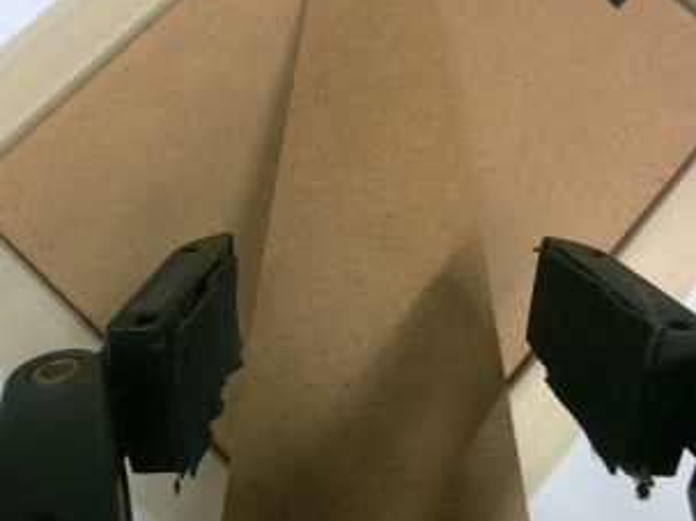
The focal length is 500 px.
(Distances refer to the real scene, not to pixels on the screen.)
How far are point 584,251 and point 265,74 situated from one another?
108 mm

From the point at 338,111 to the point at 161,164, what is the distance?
60 millimetres

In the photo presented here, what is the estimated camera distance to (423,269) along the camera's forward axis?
98 mm

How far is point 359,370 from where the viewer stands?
0.291 feet

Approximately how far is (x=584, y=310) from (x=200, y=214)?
106 millimetres

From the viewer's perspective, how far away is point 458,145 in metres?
0.12

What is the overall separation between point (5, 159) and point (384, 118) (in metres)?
0.11

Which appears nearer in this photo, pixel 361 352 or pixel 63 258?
pixel 361 352

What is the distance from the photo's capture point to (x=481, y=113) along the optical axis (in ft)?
0.51

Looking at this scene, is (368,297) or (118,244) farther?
(118,244)

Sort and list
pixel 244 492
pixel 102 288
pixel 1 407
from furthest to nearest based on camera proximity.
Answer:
pixel 102 288 > pixel 244 492 > pixel 1 407

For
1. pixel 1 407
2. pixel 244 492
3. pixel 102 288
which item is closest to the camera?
pixel 1 407

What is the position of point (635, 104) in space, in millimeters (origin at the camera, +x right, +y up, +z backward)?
(91, 50, -159)

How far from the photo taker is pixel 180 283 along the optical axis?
0.258 feet

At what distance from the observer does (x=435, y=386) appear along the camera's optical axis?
0.09 metres

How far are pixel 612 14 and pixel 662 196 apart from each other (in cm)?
6.2

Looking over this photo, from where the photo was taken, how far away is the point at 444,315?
0.311 ft

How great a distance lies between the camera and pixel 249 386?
0.09 meters

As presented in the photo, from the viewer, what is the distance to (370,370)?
3.51 inches

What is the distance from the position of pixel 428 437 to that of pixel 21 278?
0.12 m

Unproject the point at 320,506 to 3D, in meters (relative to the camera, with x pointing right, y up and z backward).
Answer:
(-0.004, -0.039, -0.079)

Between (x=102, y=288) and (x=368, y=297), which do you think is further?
(x=102, y=288)

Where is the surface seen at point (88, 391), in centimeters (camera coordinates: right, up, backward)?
(-3.2, -1.6, -6.2)
